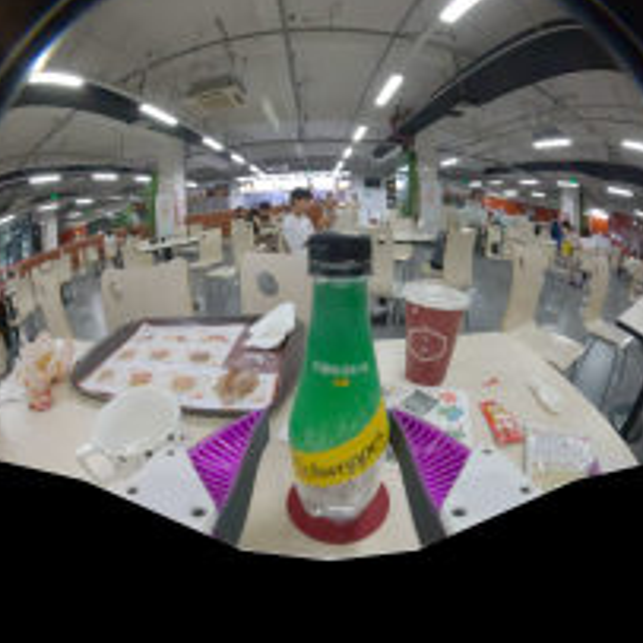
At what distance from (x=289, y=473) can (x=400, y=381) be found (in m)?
0.21

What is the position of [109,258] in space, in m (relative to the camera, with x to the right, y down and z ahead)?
(-5.325, -1.492, 5.208)

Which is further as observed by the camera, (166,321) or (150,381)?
(166,321)

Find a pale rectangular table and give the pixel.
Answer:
(593, 435)

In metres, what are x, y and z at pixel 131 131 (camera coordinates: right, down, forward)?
(-4.167, -3.982, 3.657)

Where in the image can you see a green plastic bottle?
(340,400)

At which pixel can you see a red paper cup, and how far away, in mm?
(435, 340), 325 mm

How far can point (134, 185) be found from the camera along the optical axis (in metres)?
5.76

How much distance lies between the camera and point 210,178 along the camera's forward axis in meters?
6.62

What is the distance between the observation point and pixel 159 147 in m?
5.02

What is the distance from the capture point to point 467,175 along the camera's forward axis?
6.21 meters

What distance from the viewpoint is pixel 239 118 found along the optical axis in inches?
186.67

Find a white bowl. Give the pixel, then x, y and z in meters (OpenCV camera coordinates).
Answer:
(128, 435), at (-0.194, 0.116, 0.206)

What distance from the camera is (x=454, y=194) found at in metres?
6.32

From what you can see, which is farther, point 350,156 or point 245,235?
point 350,156

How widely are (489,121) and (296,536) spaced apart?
21.818 ft

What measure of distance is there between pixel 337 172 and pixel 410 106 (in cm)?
306.6

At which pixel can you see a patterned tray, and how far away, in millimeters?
(172,362), 411 millimeters

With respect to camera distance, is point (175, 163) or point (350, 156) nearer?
point (175, 163)

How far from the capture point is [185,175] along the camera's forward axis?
591.3 cm

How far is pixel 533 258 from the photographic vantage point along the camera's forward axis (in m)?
1.05

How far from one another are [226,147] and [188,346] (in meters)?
6.93
